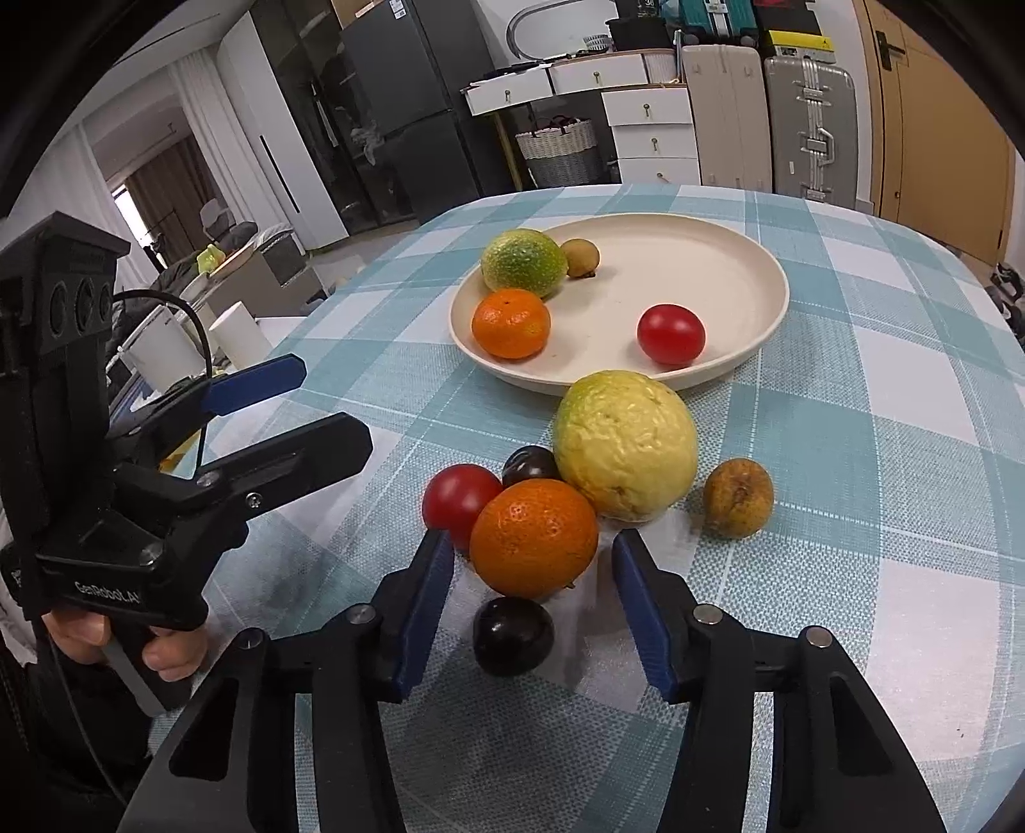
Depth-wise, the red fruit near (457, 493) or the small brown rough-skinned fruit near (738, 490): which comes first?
The nearer one is the small brown rough-skinned fruit.

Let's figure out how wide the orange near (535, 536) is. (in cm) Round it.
I'd estimate 4 cm.

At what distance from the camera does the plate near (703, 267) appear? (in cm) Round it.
Maybe 23 cm.

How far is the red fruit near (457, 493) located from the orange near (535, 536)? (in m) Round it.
Somewhere around 0.04 m.

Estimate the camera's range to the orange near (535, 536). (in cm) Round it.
11 cm, roughly.

